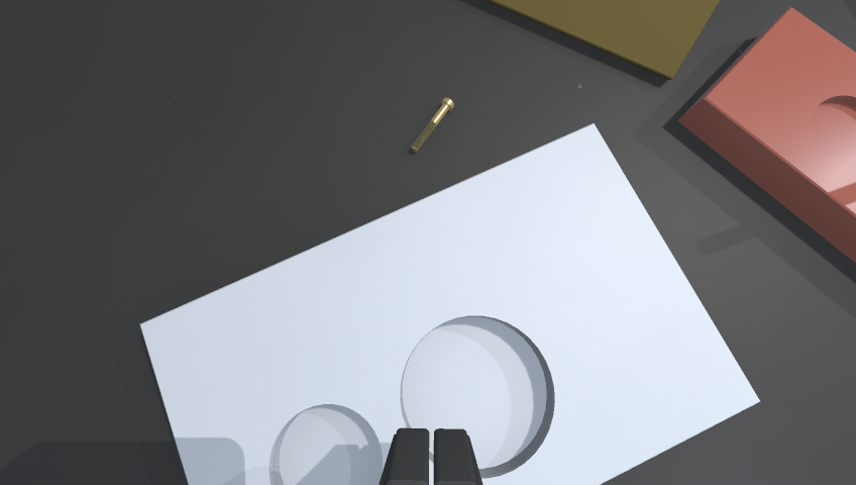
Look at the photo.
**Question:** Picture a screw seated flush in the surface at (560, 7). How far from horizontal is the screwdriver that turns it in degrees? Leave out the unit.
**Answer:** 57

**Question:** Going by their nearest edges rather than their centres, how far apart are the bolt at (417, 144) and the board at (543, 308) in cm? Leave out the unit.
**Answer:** 2.0

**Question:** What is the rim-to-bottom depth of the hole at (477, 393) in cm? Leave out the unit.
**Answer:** 0.9

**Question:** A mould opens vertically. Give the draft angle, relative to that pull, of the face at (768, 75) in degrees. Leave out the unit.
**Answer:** 90

